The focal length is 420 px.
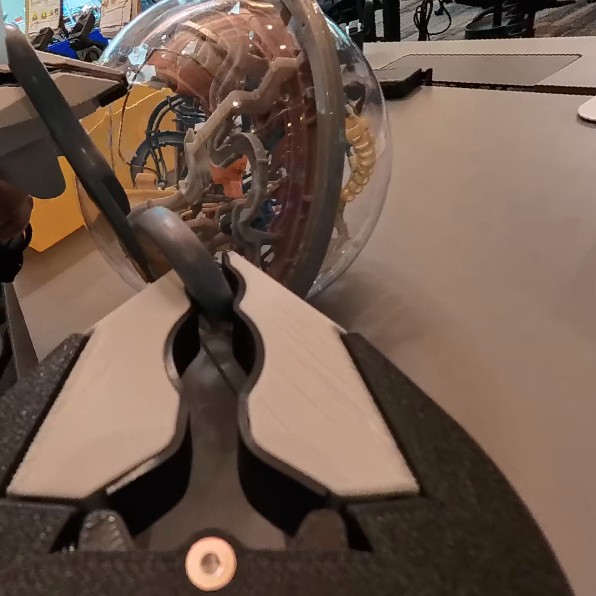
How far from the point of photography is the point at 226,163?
0.187m

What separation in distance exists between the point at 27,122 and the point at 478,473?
0.198 metres

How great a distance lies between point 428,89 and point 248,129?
1.623 feet

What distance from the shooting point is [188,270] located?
0.347ft

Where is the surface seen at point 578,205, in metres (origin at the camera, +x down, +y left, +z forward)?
(-0.069, -0.197, 0.354)

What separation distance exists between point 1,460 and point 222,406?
0.666ft

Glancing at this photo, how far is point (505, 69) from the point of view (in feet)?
1.955

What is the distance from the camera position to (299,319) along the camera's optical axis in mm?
103

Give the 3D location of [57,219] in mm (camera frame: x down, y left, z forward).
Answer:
(-95, 289, 455)

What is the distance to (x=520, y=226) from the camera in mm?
346

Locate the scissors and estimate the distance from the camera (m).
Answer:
[189, 256], 0.105 m

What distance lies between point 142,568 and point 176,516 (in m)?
0.185

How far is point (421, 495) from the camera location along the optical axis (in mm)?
69

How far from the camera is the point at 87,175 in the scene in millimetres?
166

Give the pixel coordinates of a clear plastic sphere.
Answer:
(243,130)

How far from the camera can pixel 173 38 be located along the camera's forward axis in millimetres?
198
